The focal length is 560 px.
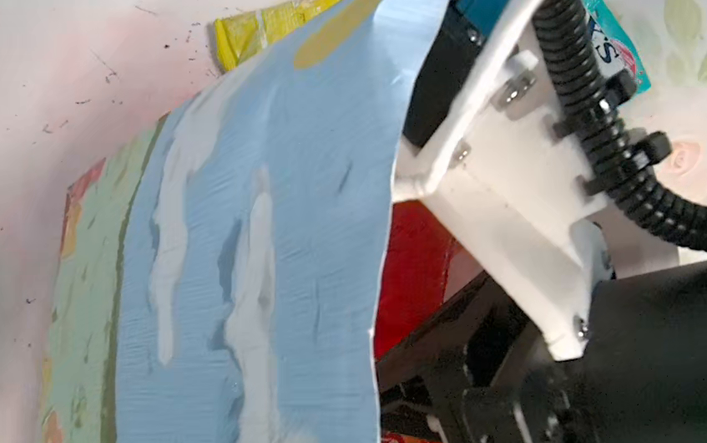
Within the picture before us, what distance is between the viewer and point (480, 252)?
0.136 metres

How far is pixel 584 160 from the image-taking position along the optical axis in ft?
0.467

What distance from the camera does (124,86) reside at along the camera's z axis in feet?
1.385

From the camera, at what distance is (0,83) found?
416mm

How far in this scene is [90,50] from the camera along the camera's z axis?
42.9 cm

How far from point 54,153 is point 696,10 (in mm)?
499

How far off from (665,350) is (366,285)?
7.3 cm

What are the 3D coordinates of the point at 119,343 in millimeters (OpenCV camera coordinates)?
(-77, 39, 181)

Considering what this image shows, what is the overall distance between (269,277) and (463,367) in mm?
55

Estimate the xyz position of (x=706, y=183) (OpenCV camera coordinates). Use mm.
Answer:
(266, -22, 431)

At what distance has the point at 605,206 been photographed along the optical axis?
150mm

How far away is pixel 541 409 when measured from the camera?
0.421ft

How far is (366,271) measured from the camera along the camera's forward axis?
0.100 m

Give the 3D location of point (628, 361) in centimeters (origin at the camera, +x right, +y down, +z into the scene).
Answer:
(6.4, 3.1, 12.6)

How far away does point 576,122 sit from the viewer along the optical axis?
0.445 feet
